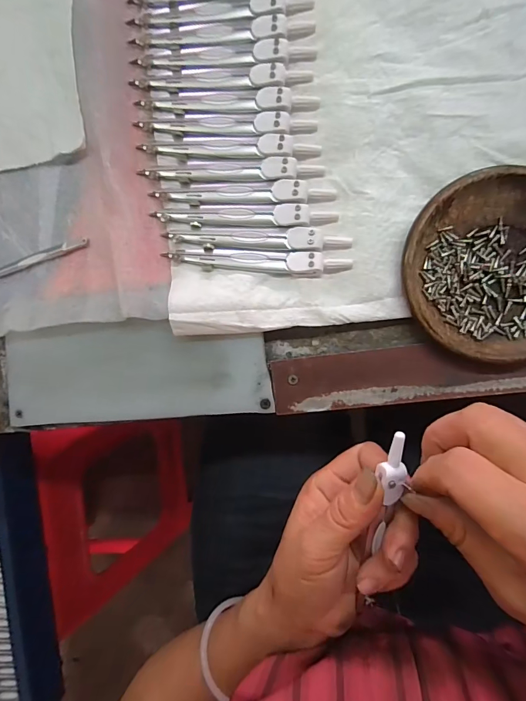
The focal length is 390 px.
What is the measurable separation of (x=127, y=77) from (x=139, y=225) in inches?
4.31

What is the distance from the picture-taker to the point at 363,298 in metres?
0.253

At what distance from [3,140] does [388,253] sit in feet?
0.964

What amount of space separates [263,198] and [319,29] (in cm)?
11.8

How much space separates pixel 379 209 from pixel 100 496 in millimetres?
1033

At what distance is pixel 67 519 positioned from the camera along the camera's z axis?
52.8 centimetres

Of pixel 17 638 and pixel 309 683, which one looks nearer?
pixel 309 683

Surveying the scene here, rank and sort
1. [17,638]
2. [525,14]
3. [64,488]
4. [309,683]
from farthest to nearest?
[64,488], [17,638], [525,14], [309,683]

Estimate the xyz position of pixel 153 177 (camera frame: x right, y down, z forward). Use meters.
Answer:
(-0.079, -0.124, 0.278)

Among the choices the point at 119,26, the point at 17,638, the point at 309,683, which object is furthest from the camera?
the point at 17,638

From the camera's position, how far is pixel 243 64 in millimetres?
266

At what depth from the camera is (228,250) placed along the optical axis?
0.268 m

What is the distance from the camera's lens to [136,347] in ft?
0.923

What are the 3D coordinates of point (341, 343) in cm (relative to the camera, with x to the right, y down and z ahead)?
(5.4, -0.5, 26.6)

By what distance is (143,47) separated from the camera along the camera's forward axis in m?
0.279

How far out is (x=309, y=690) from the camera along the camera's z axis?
208 mm

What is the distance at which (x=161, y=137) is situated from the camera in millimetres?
279

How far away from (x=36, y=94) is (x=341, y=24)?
22.2cm

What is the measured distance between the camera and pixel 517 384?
247 millimetres

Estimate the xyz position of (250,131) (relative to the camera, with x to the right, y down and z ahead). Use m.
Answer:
(-0.009, -0.150, 0.265)

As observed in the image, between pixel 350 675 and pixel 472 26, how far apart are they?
1.295 ft

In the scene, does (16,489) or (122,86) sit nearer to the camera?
(122,86)

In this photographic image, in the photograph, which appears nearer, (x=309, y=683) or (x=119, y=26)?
(x=309, y=683)
